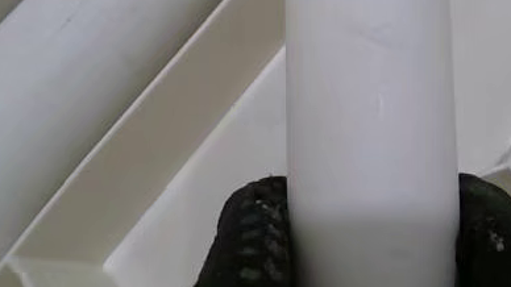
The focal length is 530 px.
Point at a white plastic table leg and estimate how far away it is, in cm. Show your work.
Pixel: (372, 102)
Edges: (290, 169), (456, 163)
Apparent size = sqrt((456 - 290)^2 + (169 - 163)^2) = 166 px
True size: about 2.6 cm
Distance from the camera = focal length * true size / apparent size = 530 * 2.6 / 166 = 8.3 cm
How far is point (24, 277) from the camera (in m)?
0.118
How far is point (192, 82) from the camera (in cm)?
12.9
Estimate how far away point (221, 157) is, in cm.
13.8
